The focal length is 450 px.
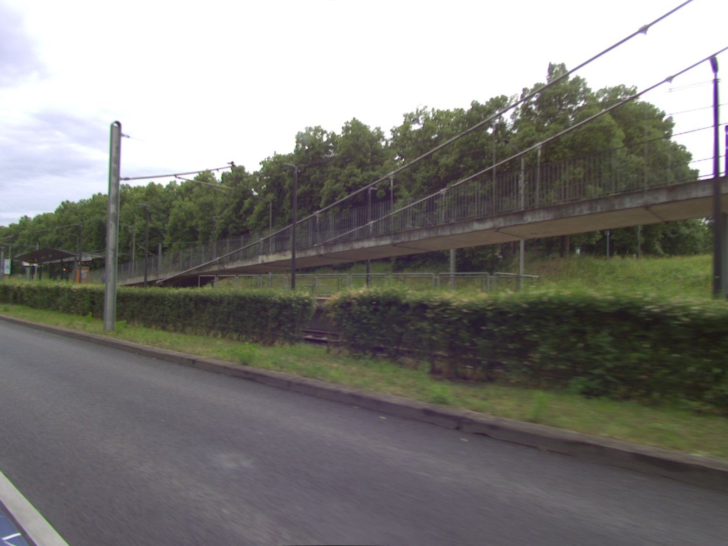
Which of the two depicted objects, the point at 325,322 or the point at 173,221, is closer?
the point at 325,322

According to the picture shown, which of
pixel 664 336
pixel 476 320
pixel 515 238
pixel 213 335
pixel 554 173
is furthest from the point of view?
pixel 554 173

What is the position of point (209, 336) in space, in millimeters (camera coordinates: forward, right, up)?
(11487, -4010, -1604)

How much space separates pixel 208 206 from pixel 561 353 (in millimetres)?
66625

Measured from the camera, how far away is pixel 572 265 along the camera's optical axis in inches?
1365

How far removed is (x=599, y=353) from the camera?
6.00 m

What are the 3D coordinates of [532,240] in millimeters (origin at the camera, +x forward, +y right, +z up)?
(15868, 5711, 1100)

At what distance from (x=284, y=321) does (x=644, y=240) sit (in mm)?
45163

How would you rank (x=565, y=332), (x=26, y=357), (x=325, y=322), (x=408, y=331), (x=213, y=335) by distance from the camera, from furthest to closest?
1. (x=213, y=335)
2. (x=26, y=357)
3. (x=325, y=322)
4. (x=408, y=331)
5. (x=565, y=332)

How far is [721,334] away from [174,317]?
1160cm

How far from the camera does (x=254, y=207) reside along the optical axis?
64.9 meters

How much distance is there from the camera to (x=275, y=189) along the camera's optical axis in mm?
61631

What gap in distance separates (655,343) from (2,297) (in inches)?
1339

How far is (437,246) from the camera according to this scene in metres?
16.6

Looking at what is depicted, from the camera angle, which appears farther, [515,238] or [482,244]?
[482,244]

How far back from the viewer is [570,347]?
587 cm

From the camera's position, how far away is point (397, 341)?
8.06 m

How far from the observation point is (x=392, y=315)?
7577 mm

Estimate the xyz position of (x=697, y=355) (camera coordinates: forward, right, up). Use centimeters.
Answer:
(549, 382, -92)

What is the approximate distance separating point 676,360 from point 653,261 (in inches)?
1466

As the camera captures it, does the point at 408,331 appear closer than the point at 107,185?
Yes

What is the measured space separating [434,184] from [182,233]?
45.6 metres

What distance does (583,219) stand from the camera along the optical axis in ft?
41.6
